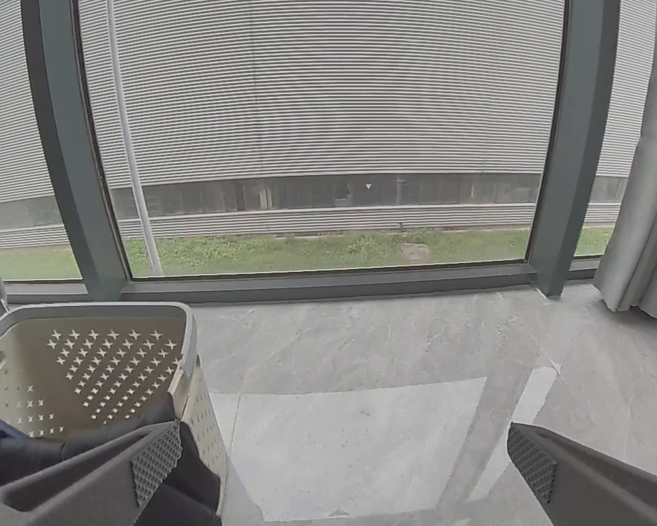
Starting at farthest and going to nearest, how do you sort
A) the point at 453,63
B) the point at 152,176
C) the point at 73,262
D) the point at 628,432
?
the point at 73,262 > the point at 152,176 > the point at 453,63 > the point at 628,432

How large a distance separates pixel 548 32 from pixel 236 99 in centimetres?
94.1

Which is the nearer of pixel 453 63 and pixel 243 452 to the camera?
pixel 243 452

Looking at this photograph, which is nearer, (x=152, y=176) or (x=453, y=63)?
(x=453, y=63)

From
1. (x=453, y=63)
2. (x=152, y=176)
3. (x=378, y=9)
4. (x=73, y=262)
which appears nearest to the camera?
(x=378, y=9)

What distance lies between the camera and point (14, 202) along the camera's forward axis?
96.3 centimetres

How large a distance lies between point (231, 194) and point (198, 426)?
0.729 meters

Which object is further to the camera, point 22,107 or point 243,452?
point 22,107

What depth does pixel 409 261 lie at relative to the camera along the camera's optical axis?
118.5 cm

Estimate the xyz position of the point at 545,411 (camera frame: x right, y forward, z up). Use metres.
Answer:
(0.495, 0.703, -0.345)

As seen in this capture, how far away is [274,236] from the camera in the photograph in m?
1.114

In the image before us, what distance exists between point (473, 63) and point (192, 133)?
827mm

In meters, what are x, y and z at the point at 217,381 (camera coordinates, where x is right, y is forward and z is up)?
(-0.272, 0.829, -0.293)

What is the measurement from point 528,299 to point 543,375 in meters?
0.355

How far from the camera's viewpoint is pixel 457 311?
3.468 ft

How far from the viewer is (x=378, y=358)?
89.6 cm

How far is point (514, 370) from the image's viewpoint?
0.821 meters

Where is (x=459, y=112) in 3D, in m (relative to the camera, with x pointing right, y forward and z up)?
(0.381, 0.943, 0.438)

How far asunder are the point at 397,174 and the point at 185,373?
0.831 meters

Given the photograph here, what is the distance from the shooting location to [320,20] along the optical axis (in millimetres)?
806

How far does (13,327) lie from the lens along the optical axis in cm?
48.4

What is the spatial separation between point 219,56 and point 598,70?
102.8 centimetres

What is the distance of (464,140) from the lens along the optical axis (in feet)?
3.234
